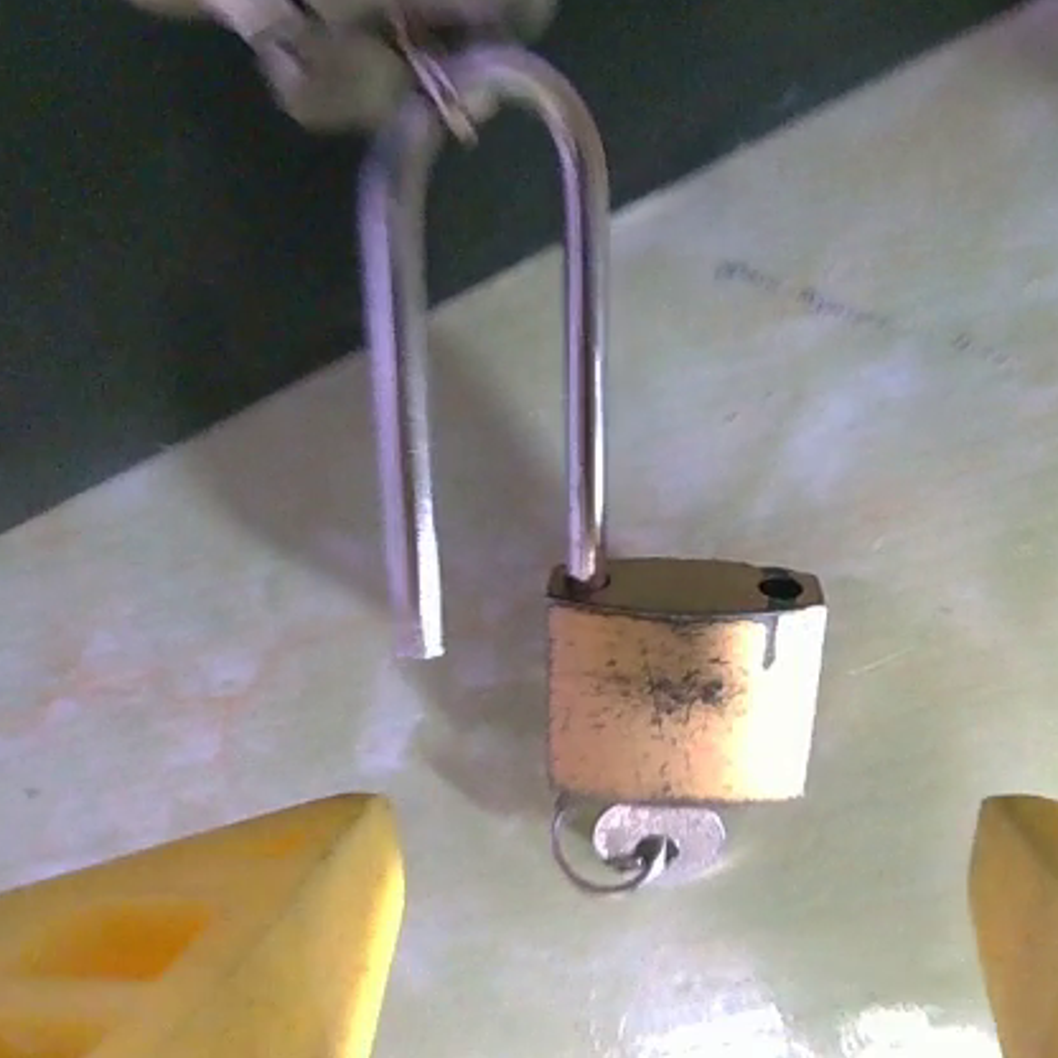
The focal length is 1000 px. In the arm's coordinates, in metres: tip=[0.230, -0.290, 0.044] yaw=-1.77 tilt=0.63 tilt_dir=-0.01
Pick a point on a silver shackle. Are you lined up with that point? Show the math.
Silver shackle: at (487, 77)
Going straight down, the gripper lands at: (701, 759)
Gap right in the image ≈ -0.013 m
Gap up in the image ≈ 0.058 m
Image right, in the arm's axes = (cos(yaw), sin(yaw)) = (cos(-1.77), sin(-1.77)) = (-0.198, -0.980)
Image up, in the arm's axes = (-sin(yaw), cos(yaw)) = (0.980, -0.198)
Move = gap right · image right + gap up · image up = -0.013 · (-0.198, -0.980) + 0.058 · (0.980, -0.198) = (0.059, 0.001) m
Goal = tip + move = (0.230, -0.290) + (0.059, 0.001) = (0.289, -0.289) m
Distance to move = √(0.059² + 0.001²) = 0.059 m
Lined up (within 0.02 m)? 0.059 ≥ 0.02, so no
